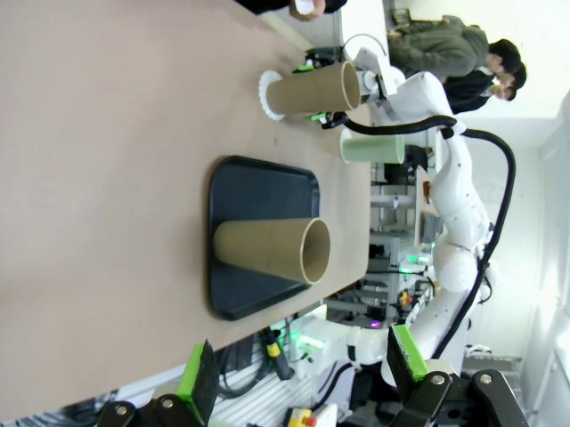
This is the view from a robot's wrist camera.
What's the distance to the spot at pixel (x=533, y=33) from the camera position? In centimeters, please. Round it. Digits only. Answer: 236
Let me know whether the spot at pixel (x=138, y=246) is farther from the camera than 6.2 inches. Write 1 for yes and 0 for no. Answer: 1
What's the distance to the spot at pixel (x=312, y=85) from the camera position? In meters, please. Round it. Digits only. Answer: 0.51
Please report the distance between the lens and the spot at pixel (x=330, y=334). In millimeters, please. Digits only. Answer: 938
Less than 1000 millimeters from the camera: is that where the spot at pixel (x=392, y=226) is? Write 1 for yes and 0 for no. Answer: 0
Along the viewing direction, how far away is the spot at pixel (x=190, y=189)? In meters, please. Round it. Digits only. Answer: 0.43
